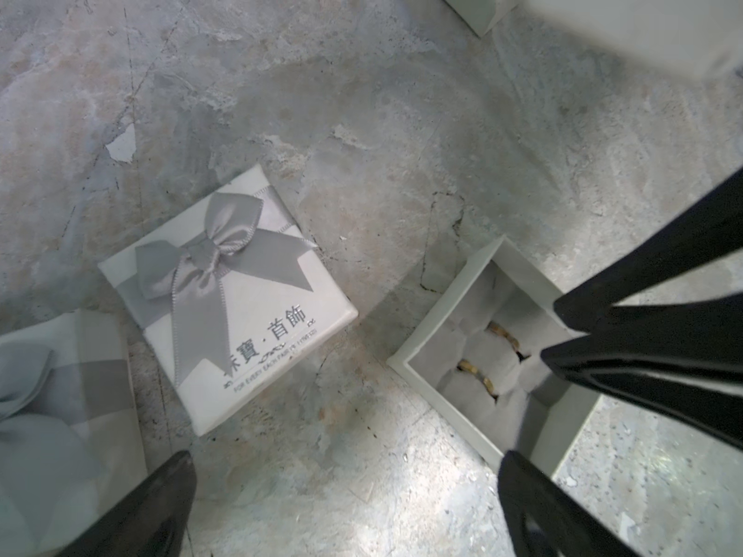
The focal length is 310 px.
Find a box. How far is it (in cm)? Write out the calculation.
Location: (266, 306)
Edges: (177, 216), (279, 376)
Apparent span = sqrt((279 - 177)^2 + (376 - 216)^2) = 190 px
Real span ≈ 7.1 cm
Depth = focal length * real span / apparent span = 310 * 7.1 / 190 = 11.6 cm
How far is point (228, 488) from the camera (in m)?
0.14
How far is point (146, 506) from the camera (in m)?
0.07
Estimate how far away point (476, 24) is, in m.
0.20
